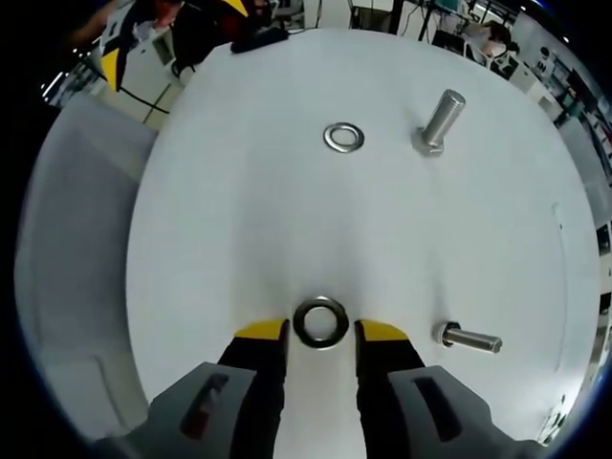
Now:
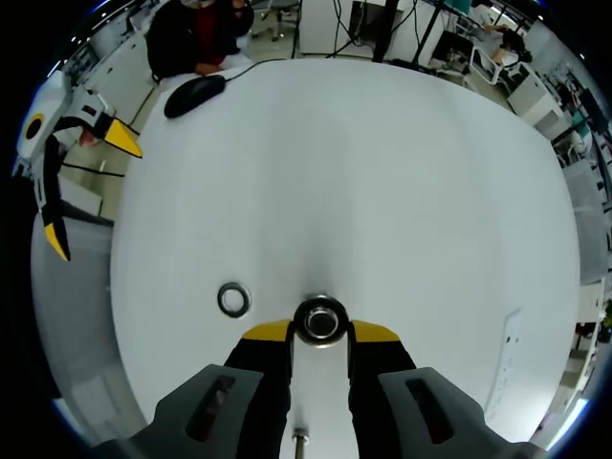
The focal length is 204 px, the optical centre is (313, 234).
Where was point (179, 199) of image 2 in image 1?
[267, 83]
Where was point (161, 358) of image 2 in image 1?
[213, 242]
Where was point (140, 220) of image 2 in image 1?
[211, 105]
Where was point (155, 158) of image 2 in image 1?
[227, 71]
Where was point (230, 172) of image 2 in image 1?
[320, 70]
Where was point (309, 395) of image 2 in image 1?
[448, 245]
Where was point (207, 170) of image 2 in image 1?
[296, 69]
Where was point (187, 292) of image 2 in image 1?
[284, 138]
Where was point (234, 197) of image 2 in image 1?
[329, 80]
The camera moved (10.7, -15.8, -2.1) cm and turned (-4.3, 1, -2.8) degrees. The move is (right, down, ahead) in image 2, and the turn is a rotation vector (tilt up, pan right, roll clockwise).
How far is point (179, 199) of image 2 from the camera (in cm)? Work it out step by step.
Match in image 1: (267, 83)
Lens distortion: too large to triangulate
Depth: about 19.8 cm
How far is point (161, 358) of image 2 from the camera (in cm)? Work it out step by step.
Match in image 1: (213, 242)
Lens distortion: too large to triangulate
Depth: about 15.9 cm
